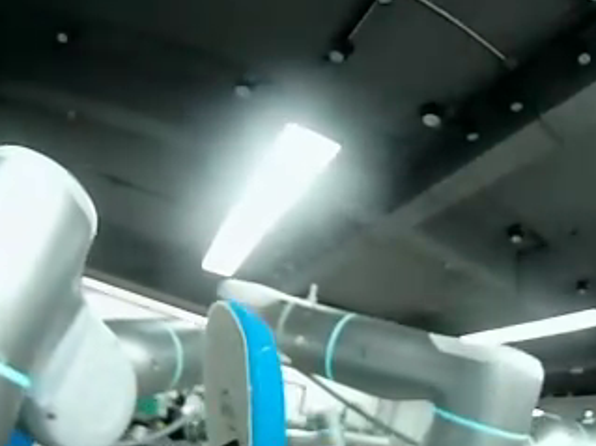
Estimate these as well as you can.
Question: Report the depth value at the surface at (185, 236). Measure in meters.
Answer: 3.54 m

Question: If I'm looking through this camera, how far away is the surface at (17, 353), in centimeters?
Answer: 15 cm

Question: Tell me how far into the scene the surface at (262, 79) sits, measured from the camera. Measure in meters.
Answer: 2.08 m

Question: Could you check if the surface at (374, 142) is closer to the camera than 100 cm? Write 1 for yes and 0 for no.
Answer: 0

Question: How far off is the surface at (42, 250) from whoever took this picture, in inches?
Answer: 7 in

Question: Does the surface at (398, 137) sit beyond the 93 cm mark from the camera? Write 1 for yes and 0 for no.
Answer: 1

